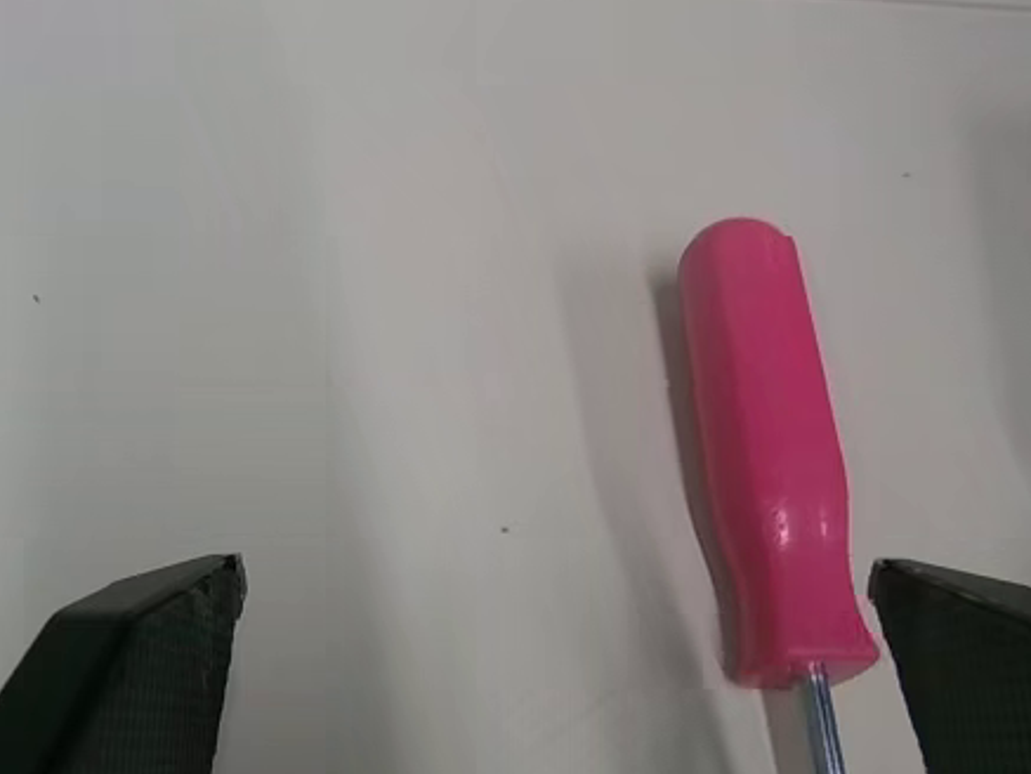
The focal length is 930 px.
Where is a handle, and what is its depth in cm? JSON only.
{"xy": [777, 487], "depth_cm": 15.1}
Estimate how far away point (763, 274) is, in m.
0.166
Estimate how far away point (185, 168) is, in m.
0.173
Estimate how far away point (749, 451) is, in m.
0.154
